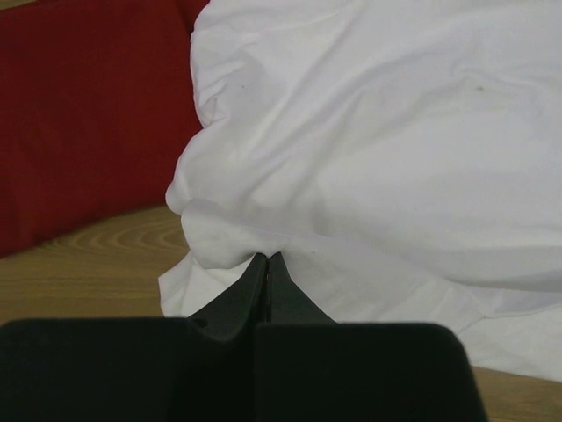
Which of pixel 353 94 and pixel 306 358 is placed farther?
pixel 353 94

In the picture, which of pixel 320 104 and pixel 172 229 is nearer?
pixel 320 104

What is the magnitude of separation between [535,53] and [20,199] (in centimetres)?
47.3

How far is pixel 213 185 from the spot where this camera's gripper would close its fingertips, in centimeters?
14.1

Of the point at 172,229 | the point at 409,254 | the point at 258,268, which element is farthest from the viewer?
the point at 172,229

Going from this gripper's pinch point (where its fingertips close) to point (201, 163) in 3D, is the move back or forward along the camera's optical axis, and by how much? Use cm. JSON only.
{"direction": "forward", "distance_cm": 11.8}

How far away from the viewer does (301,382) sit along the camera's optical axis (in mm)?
30

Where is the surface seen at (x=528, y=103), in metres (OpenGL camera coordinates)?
(0.201, 0.092, -0.280)

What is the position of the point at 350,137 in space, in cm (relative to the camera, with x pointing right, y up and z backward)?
(5.9, 6.8, -30.0)

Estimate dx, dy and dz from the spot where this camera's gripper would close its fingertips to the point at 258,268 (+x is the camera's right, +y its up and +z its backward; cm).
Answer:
(-0.2, 0.0, 3.1)

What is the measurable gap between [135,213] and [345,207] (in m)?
0.20

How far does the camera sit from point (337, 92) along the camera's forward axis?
0.30 meters

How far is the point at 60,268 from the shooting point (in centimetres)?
34.8

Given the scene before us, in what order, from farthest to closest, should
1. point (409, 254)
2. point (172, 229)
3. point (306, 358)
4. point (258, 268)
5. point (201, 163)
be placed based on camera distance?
point (172, 229)
point (409, 254)
point (201, 163)
point (258, 268)
point (306, 358)

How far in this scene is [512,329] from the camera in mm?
283

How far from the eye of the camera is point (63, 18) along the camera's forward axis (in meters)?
0.31

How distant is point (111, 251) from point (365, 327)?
35.5 centimetres

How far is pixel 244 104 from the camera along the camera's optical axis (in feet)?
0.94

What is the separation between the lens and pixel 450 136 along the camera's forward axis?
28.8cm

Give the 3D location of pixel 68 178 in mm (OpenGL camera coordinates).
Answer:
(-197, 33, -313)

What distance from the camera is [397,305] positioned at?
0.948ft

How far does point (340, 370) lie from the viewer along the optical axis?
3.0cm

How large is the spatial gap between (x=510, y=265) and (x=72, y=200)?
1.275 feet

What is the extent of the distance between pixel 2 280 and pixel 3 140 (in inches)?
5.80

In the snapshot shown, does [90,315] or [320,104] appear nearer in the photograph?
[320,104]

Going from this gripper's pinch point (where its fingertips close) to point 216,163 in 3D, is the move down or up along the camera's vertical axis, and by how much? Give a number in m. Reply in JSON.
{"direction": "up", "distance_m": 0.059}

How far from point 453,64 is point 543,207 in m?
0.14
